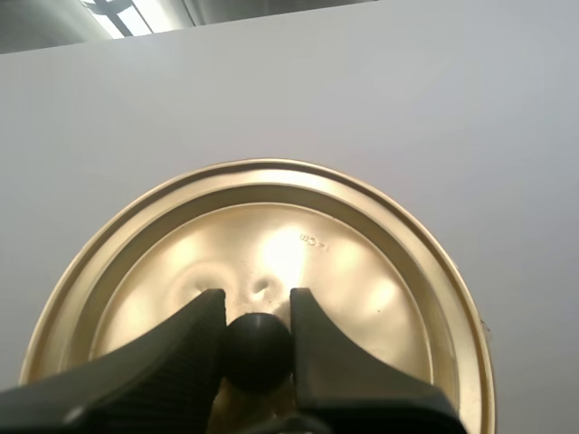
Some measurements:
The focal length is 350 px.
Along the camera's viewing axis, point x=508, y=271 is 30.1 centimetres out.
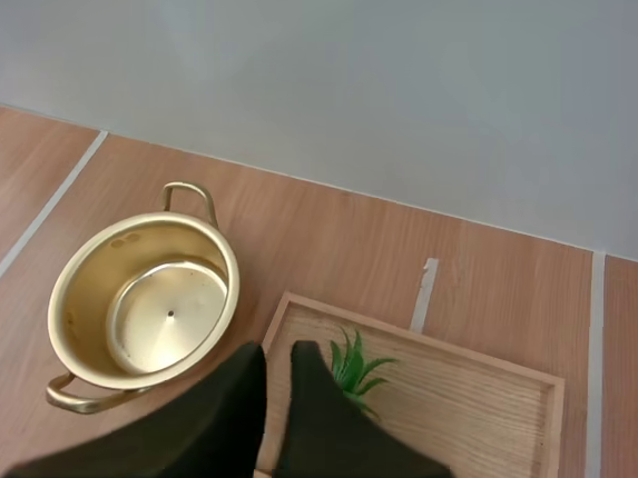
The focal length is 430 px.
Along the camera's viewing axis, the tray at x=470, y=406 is 37.3 centimetres out.
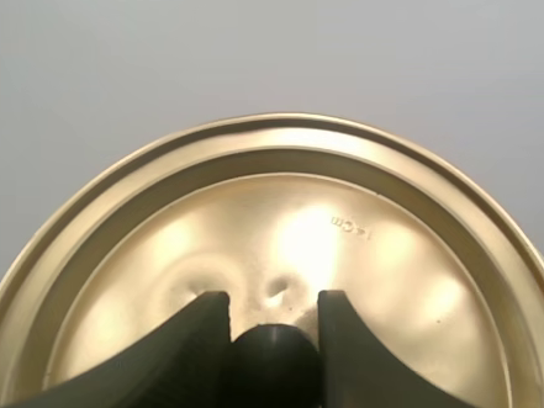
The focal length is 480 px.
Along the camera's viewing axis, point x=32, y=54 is 43.5 centimetres out.
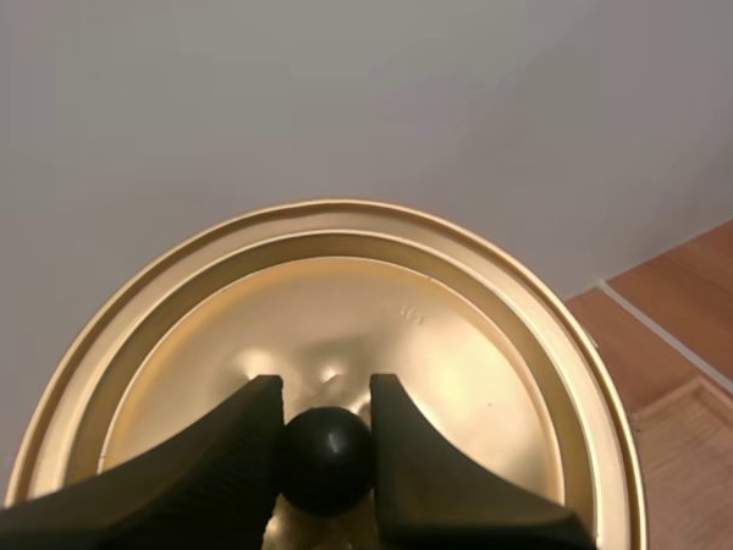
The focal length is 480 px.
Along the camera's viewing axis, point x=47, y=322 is 27.8 centimetres out.
